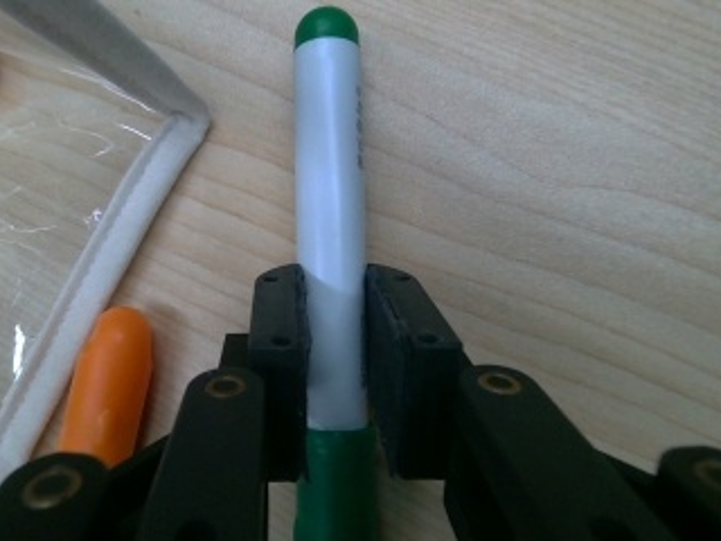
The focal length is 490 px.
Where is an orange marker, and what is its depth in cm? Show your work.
Location: (113, 366)
Edges: (72, 376), (145, 393)
Apparent span = √((145 - 72)² + (393 - 376)²) = 75 px
Actual span ≈ 1.6 cm
Depth = focal length · actual span / apparent span = 490 · 1.6 / 75 = 10.5 cm
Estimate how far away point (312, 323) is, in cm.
8.8
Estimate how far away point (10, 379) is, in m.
0.125
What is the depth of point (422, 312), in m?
0.075
